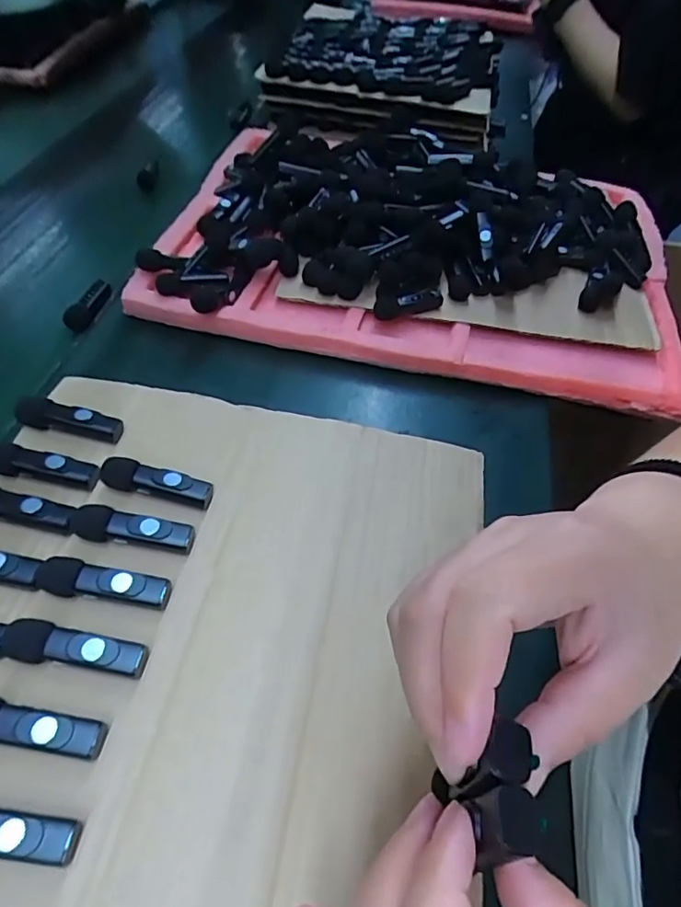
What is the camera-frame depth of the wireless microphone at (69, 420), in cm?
34.0
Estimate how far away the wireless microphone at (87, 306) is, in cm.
50.1
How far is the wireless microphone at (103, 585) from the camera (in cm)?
27.8
